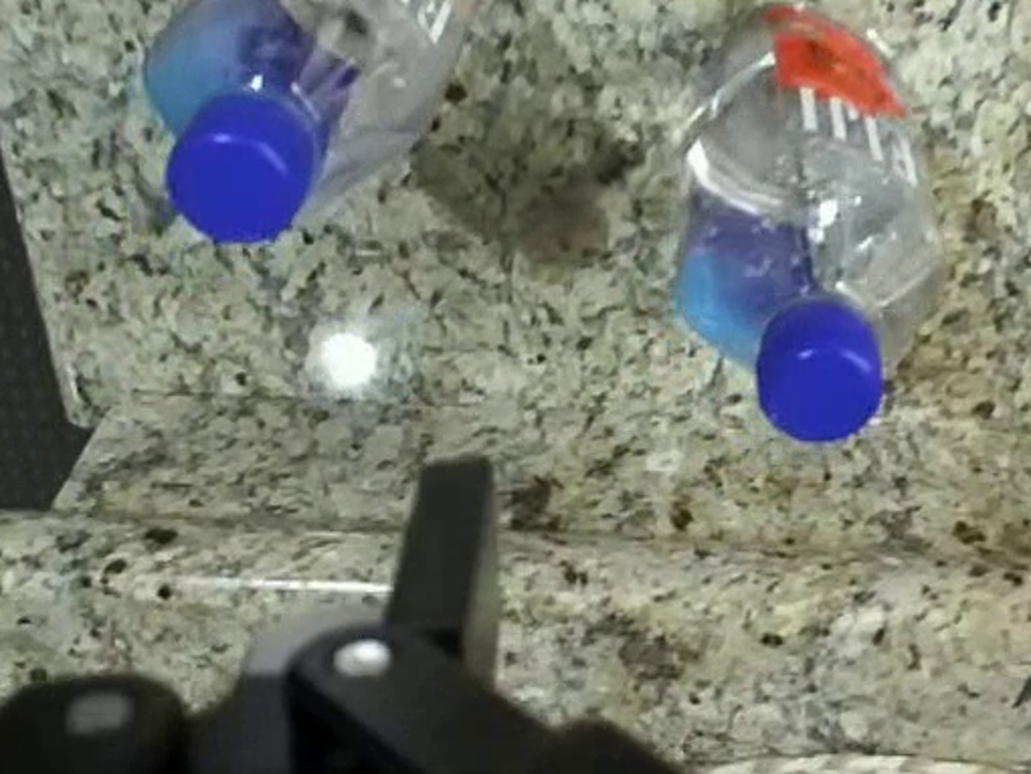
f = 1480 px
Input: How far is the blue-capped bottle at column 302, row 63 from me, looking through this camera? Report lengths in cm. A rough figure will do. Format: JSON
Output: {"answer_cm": 35}
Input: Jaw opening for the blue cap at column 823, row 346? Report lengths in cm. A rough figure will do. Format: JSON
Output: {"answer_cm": 3}
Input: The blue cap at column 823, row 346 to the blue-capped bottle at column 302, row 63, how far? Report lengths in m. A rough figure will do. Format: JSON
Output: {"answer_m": 0.14}
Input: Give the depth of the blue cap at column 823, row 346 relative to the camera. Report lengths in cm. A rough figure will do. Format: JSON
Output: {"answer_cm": 35}
